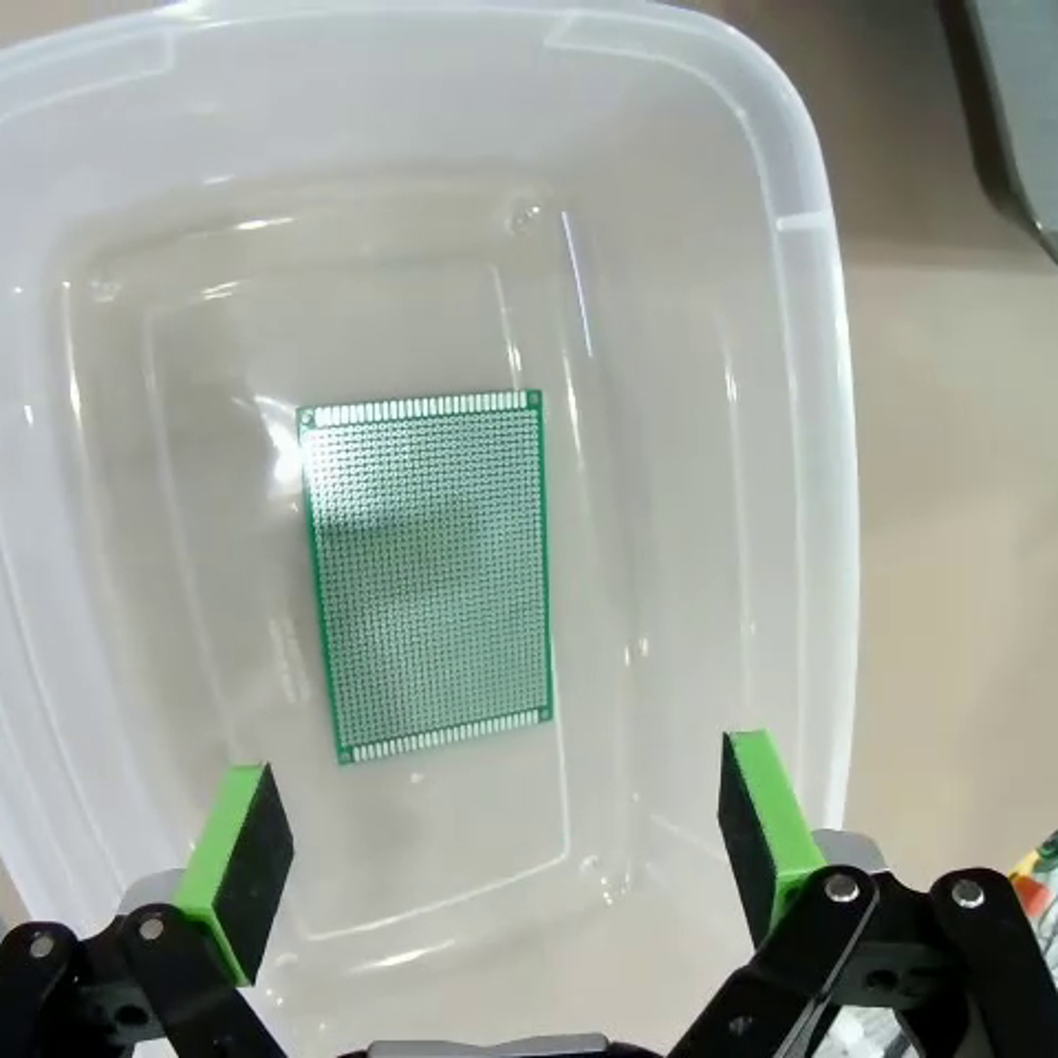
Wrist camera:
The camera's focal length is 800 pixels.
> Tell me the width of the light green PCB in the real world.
8.0 centimetres
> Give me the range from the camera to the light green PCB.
26.7 centimetres
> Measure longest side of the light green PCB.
12.1 centimetres
